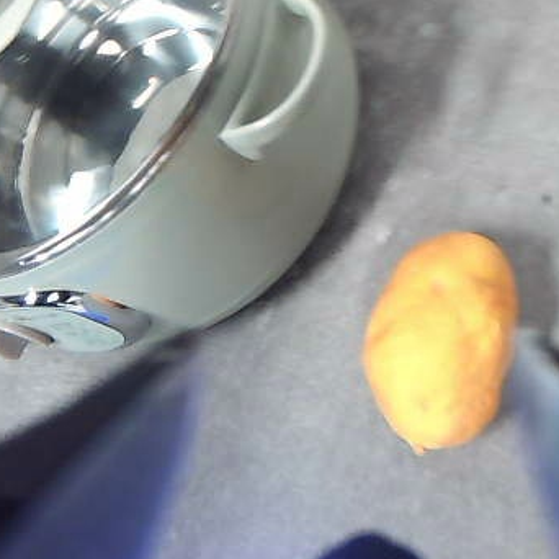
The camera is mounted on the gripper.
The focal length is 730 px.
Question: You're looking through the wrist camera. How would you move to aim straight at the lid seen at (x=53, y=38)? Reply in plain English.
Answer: Pointing the fingers straight at the lid seen at (x=53, y=38) calls for a shift of 18.3 centimetres left and 0.4 centimetres up.

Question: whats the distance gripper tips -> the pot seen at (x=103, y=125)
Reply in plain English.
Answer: From the fingertips, the distance to the pot seen at (x=103, y=125) comes to 37.8 centimetres.

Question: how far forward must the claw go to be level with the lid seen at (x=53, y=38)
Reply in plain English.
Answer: Counting only the direction the gripper points, the lid seen at (x=53, y=38) is ahead of the jaw tips by 33.7 centimetres.

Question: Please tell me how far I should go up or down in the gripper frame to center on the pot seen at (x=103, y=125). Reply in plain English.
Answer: The up/down offset of the pot seen at (x=103, y=125) from the tool axis, in the gripper frame, is 5.0 centimetres down.

